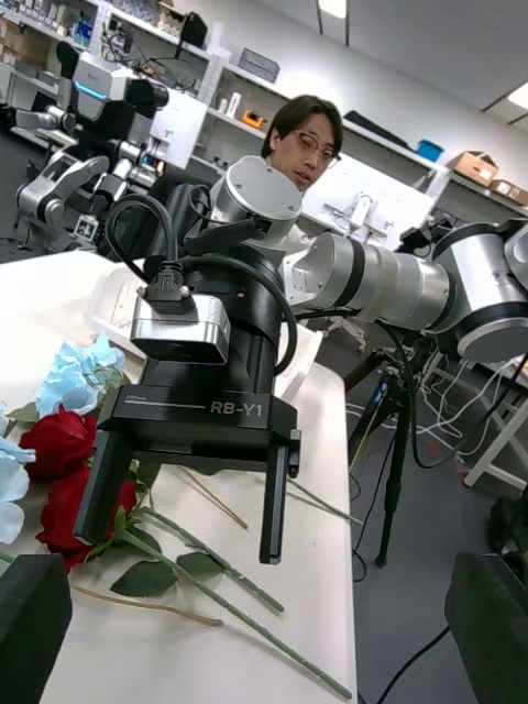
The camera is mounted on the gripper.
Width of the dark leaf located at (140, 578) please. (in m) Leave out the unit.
0.030
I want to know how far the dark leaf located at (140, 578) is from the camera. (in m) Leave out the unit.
0.381
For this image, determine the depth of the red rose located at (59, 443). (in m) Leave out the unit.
0.400
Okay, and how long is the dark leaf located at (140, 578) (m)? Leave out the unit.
0.050
